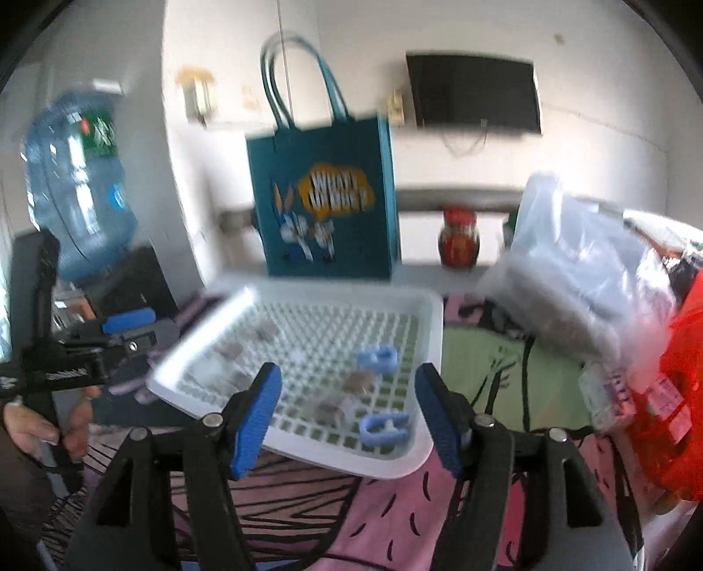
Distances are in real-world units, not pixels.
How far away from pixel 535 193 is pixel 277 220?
1.426 feet

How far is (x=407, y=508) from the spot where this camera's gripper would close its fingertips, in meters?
0.13

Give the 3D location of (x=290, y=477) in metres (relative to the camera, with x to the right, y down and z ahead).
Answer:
(-0.048, 0.152, 0.186)

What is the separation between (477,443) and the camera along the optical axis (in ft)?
0.22

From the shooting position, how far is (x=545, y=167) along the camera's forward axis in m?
1.13

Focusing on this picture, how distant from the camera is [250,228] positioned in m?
0.60

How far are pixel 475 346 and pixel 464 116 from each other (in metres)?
1.37

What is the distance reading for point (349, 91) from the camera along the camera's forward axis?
4.002 ft

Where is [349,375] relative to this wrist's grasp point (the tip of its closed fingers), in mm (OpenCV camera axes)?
(0, 39, 120)

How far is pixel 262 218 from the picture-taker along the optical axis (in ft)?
1.60

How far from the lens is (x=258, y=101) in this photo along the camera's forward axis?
26.65 inches

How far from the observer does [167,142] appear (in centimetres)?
40.3

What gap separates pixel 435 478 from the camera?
0.17m

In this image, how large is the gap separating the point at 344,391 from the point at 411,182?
57.31 inches

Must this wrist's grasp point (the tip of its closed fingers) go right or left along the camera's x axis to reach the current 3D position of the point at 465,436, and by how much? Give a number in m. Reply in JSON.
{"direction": "right", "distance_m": 0.034}

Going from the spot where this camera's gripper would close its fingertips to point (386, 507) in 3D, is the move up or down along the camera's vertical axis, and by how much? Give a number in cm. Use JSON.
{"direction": "down", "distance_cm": 12.1}

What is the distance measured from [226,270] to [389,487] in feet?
2.04

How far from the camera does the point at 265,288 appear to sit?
42.9 cm

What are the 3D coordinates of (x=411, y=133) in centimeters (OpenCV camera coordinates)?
(35.2, -90.9, 128.1)

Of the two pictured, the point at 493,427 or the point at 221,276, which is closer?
the point at 493,427

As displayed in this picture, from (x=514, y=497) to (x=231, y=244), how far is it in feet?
2.43

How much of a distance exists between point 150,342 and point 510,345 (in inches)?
14.26

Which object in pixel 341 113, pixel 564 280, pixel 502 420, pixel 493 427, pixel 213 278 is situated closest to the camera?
pixel 493 427

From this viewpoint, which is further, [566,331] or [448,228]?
[448,228]

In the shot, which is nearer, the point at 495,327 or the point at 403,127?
the point at 495,327

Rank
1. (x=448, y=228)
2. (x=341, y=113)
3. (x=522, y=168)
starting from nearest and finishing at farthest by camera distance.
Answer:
(x=341, y=113)
(x=448, y=228)
(x=522, y=168)

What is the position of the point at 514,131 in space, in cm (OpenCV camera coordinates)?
(91.0, -89.8, 105.8)
